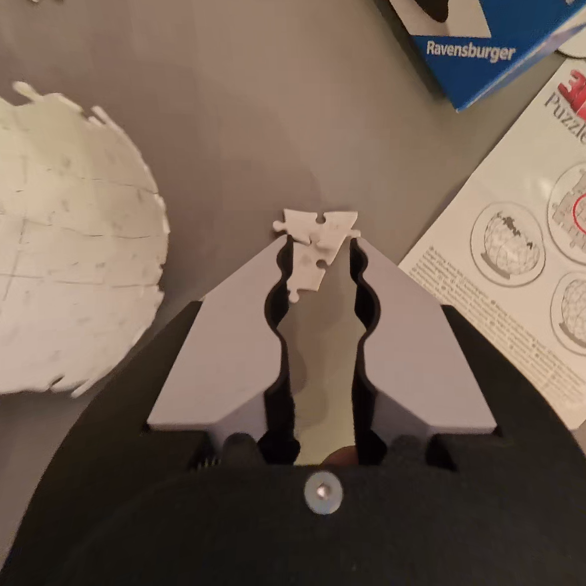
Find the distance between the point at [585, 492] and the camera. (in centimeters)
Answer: 5.2 cm from the camera.
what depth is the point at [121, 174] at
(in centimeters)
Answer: 12.3 cm, roughly.
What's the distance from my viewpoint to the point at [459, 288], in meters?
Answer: Somewhere near 0.181 m.
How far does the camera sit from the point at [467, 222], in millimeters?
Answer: It's about 177 mm away.
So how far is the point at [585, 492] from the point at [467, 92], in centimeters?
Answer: Close to 17.4 cm.
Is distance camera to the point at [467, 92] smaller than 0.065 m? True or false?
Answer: False
